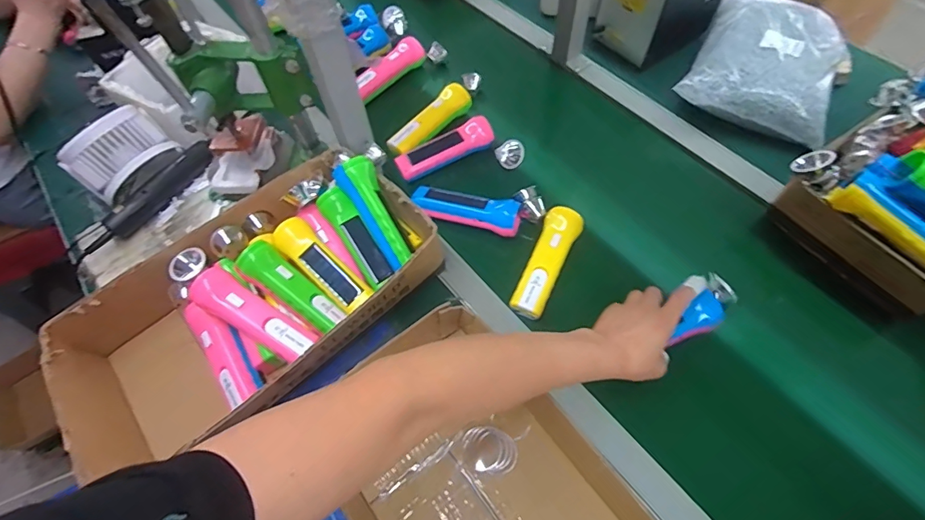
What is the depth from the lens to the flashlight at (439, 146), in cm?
70.8
